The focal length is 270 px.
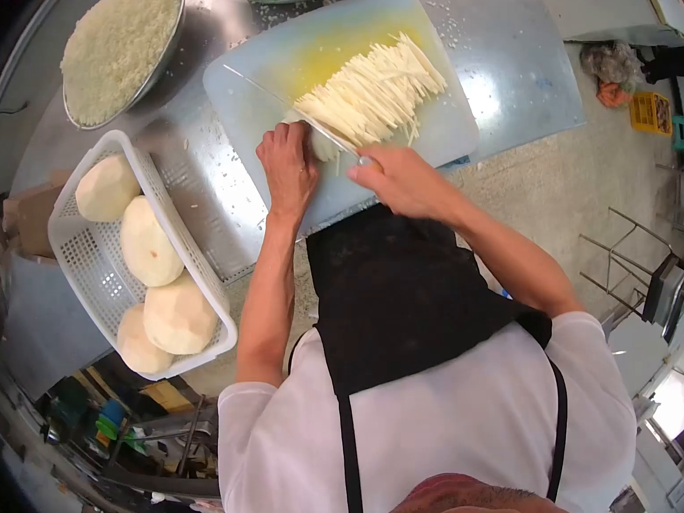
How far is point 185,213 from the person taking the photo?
46.2cm

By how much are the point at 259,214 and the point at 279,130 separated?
17.4 centimetres

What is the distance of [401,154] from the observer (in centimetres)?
28.7

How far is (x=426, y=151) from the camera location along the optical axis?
16.53 inches

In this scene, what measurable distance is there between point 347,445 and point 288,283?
26.5 centimetres

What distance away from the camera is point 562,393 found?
149mm

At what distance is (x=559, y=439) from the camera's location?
0.12 m

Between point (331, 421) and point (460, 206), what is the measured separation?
0.25 meters

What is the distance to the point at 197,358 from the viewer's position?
45.9cm

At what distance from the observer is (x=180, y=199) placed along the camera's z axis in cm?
44.9

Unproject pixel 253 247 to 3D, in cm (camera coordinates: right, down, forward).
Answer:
(-16.6, -1.6, 49.6)

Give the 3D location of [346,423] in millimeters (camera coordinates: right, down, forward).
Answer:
(0, 126, 180)

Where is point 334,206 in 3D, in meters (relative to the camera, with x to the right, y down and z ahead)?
(-0.014, -0.083, 0.456)

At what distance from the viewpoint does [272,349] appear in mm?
374

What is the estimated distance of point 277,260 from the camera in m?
0.38

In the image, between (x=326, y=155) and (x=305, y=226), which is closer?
(x=326, y=155)

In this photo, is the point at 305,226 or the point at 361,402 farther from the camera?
the point at 305,226

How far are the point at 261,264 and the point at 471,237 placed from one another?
28.3 centimetres

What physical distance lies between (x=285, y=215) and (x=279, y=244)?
4.1 cm

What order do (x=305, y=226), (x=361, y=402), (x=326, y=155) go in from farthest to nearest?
(x=305, y=226) → (x=326, y=155) → (x=361, y=402)

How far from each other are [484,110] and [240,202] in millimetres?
486

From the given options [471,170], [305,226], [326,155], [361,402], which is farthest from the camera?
[471,170]
